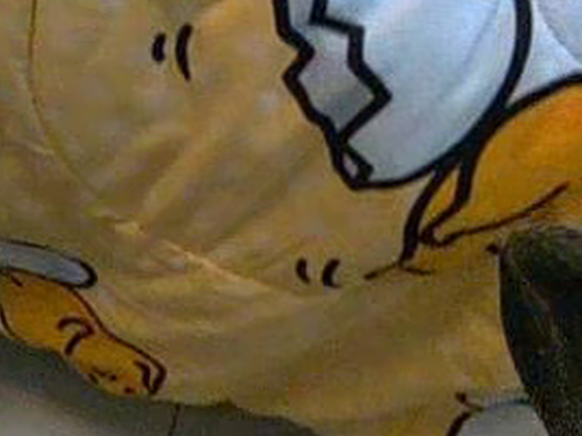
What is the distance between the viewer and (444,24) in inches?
12.63

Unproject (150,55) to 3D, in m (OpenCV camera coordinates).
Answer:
(-0.056, -0.064, 0.338)

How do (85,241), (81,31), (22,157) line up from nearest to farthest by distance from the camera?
(81,31) → (22,157) → (85,241)

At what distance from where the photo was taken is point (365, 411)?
1.826 feet

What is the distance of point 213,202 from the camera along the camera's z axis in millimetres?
395

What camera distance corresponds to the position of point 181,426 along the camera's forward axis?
2.517ft

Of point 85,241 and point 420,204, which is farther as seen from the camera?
point 85,241

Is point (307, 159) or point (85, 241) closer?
point (307, 159)

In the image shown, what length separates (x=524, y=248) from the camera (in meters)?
0.105

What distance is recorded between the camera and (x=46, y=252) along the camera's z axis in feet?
1.578

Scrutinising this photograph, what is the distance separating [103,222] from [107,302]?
0.085 metres

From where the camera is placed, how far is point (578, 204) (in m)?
0.369

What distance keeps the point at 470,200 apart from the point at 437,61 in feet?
0.214

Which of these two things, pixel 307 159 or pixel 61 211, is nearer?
pixel 307 159

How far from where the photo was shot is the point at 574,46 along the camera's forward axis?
32.7 centimetres

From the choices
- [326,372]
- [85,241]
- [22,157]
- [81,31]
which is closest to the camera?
[81,31]

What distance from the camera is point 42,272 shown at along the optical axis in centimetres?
50.5

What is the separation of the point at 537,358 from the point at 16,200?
1.209 ft

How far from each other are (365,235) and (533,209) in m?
0.068

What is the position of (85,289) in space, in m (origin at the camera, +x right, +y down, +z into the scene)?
(-0.120, 0.042, 0.502)

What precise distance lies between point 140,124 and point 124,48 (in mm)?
39

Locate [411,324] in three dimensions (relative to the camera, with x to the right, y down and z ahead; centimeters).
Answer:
(5.8, 5.3, 45.4)

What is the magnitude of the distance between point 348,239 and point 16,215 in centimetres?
17.7
